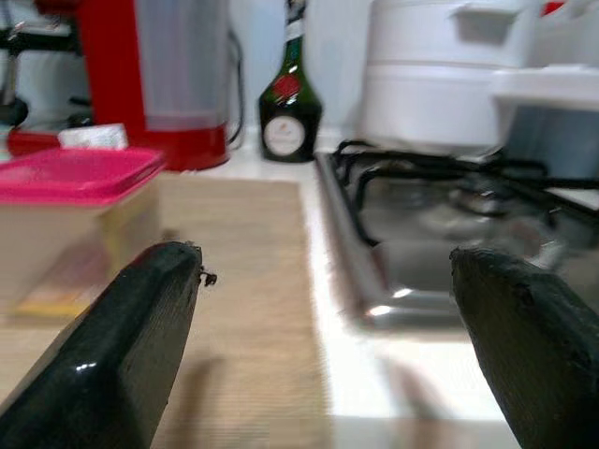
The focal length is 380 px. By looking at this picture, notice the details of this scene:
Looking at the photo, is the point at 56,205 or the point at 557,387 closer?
the point at 557,387

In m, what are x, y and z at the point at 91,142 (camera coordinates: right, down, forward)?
(-0.246, -0.092, 0.447)

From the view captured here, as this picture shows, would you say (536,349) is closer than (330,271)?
Yes

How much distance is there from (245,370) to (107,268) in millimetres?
76

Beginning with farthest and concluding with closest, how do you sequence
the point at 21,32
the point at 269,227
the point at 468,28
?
the point at 21,32 → the point at 468,28 → the point at 269,227

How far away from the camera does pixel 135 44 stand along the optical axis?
1.373ft

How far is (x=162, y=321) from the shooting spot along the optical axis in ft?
0.239

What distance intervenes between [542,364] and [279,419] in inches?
3.75

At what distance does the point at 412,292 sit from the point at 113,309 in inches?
6.26

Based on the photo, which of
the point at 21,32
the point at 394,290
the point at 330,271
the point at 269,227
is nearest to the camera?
the point at 394,290

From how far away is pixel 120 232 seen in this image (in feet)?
0.568

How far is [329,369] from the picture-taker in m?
0.156

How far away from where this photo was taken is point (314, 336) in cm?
17.5

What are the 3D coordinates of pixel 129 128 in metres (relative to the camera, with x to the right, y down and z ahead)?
(-0.201, -0.109, 0.448)

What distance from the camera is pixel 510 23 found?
1.244 feet

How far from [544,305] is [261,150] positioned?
1.791ft

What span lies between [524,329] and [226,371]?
0.375 feet

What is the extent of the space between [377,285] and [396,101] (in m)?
0.294

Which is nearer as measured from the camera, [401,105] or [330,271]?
[330,271]

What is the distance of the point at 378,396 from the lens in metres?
0.145

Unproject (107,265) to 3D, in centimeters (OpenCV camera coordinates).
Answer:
(-8.5, 2.0, 16.7)

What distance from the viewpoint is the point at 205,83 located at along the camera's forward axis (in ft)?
1.546

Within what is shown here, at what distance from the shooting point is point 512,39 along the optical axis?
390 millimetres
